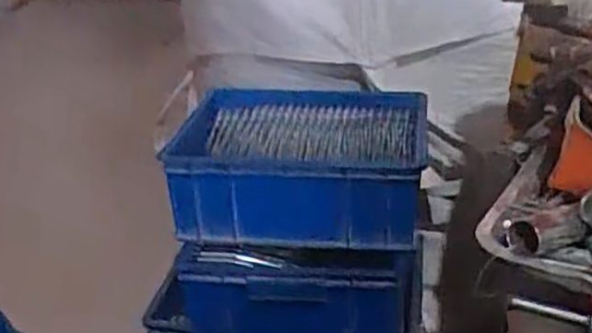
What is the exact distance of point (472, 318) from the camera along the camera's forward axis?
138.6cm

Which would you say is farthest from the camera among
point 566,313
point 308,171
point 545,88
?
point 308,171

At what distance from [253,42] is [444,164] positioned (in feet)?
1.327

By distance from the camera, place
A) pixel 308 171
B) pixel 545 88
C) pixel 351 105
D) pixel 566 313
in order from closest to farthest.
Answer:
pixel 566 313 < pixel 545 88 < pixel 308 171 < pixel 351 105

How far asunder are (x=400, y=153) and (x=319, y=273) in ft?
0.690

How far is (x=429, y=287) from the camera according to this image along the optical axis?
137.0 cm

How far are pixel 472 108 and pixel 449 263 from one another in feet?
1.058

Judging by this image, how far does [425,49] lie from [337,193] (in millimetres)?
318

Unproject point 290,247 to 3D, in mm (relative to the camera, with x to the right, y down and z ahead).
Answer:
(-7, 104, 915)

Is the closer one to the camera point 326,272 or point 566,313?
point 566,313

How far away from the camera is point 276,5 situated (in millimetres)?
1231

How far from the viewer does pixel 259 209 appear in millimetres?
903

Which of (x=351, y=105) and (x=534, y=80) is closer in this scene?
(x=534, y=80)

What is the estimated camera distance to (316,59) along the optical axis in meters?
1.156

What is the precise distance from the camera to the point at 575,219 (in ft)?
1.776

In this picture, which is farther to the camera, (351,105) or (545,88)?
(351,105)

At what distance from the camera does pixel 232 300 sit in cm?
93.0

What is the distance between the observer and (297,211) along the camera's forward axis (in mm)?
894

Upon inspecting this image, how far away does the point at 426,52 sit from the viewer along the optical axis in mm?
1067

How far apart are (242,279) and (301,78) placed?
0.434 metres

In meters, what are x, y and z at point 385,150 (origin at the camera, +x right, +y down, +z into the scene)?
(0.127, -0.022, 1.008)

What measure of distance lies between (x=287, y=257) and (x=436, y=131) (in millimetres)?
361

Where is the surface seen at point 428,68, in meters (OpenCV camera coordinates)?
(0.202, -0.150, 1.091)
